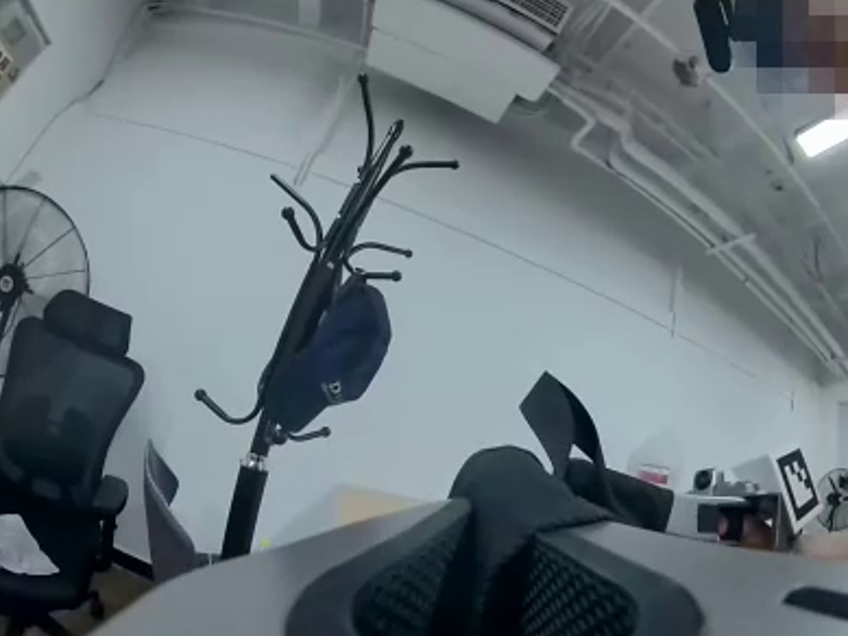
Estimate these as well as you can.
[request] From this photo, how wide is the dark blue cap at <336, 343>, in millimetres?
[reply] Approximately 121 millimetres.
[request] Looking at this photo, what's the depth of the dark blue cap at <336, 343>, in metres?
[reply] It's 0.512 metres away.
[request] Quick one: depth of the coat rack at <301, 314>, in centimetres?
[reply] That's 53.7 centimetres.
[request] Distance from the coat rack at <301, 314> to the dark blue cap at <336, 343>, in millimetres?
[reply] Somewhere around 96 millimetres.
